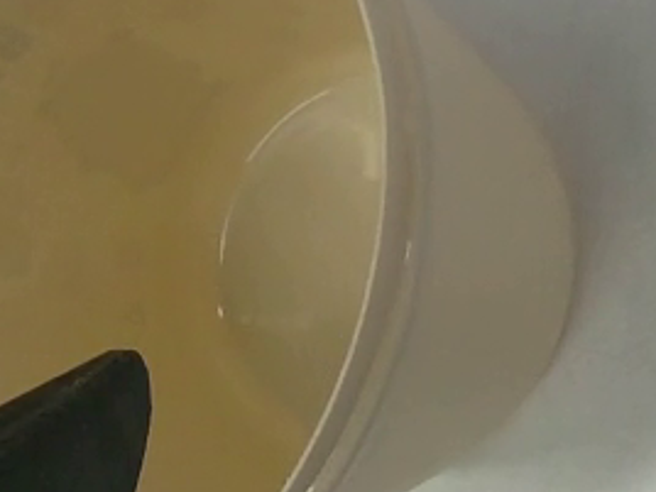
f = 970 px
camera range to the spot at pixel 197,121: 457 millimeters
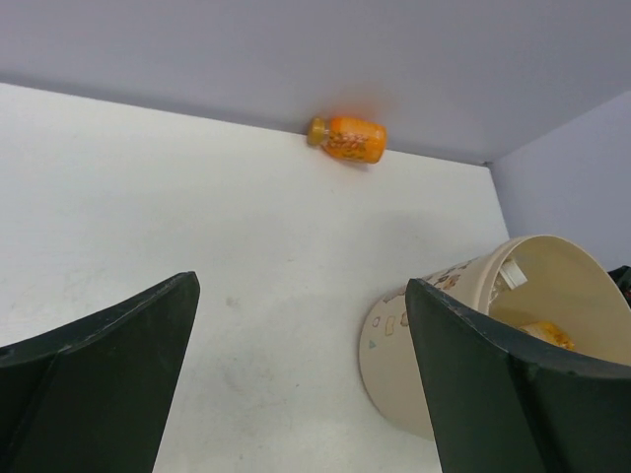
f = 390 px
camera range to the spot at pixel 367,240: 615 millimeters
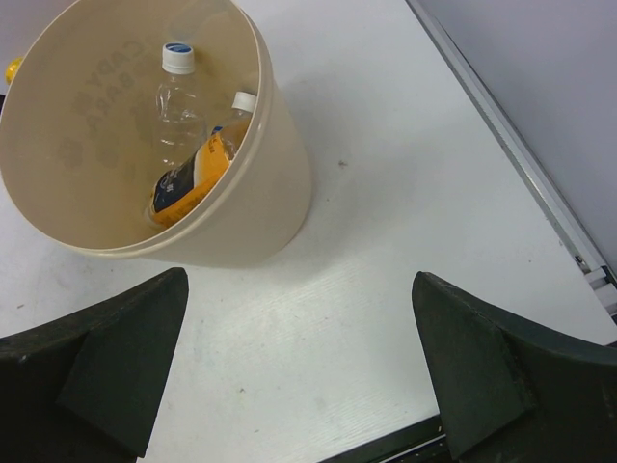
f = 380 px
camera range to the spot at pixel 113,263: 543 millimeters
